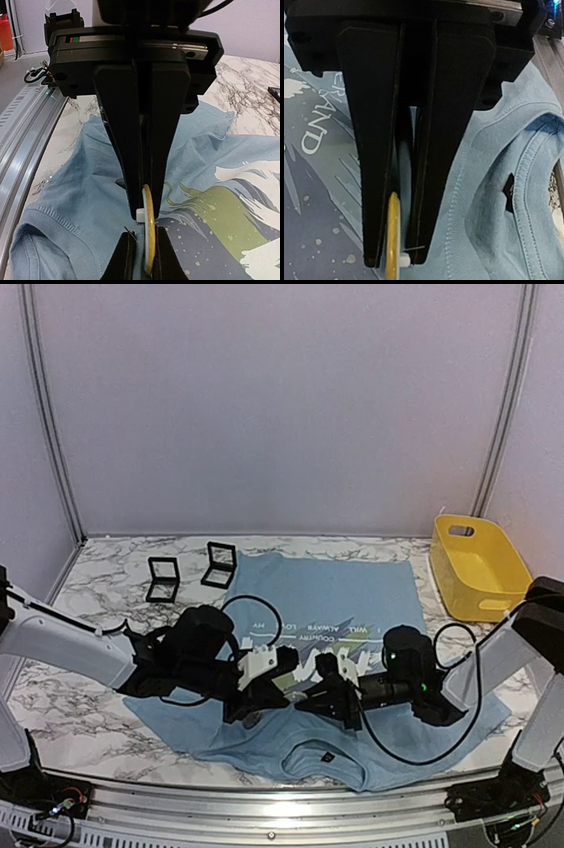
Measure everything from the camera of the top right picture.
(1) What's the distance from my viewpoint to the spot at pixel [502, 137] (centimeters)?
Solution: That's 20.7 centimeters.
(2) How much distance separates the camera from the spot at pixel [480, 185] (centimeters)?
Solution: Roughly 19.0 centimeters from the viewpoint.
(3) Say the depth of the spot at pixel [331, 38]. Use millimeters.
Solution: 99 millimeters or so.
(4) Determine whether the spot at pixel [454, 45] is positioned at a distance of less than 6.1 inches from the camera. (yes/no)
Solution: yes
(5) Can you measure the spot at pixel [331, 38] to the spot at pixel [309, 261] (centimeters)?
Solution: Somewhere around 12.7 centimeters.
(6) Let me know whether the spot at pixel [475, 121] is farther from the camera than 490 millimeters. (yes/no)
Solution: no
